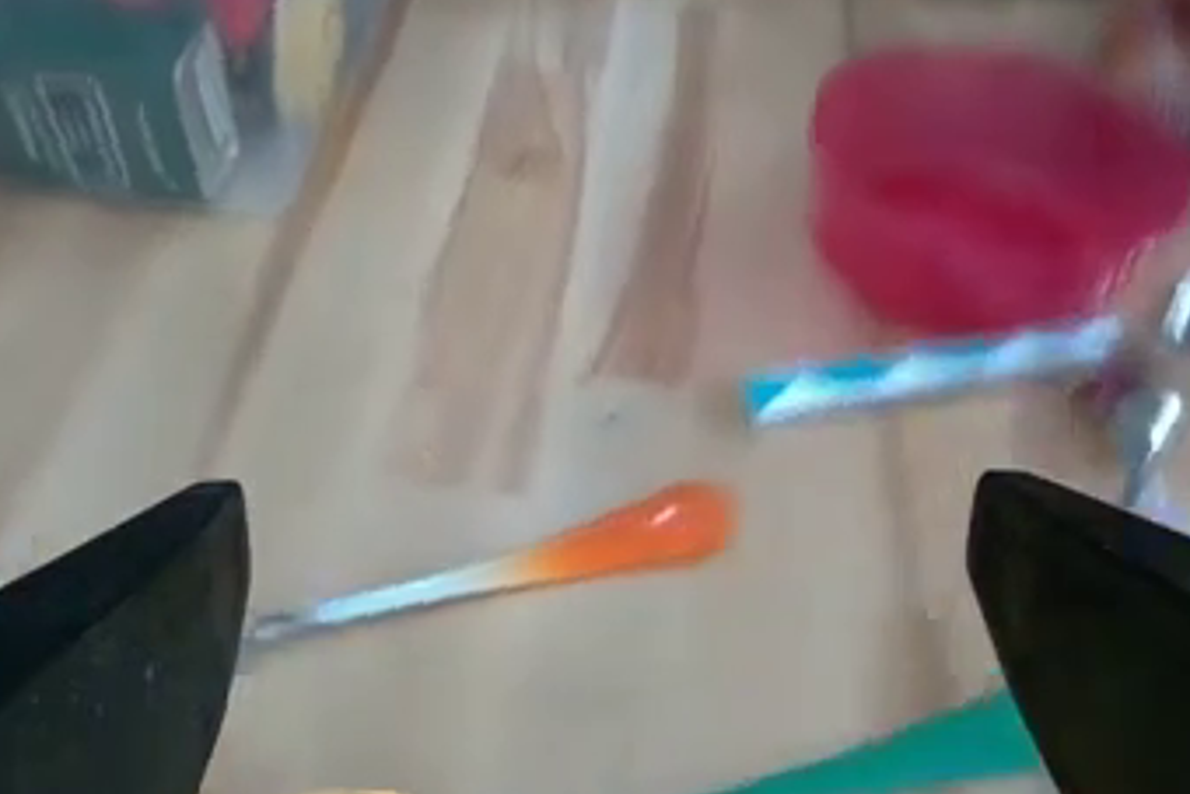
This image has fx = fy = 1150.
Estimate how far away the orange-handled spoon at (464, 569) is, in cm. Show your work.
Real span ≈ 11.1 cm
Endpoints: (316, 601), (734, 513)
Apparent span = √((734 − 316)² + (601 − 513)²) = 427 px
Depth = focal length × real span ÷ apparent span = 1150 × 11.1 ÷ 427 = 29.9 cm
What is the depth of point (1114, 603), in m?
0.085
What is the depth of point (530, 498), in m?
0.311
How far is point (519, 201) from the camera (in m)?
0.402
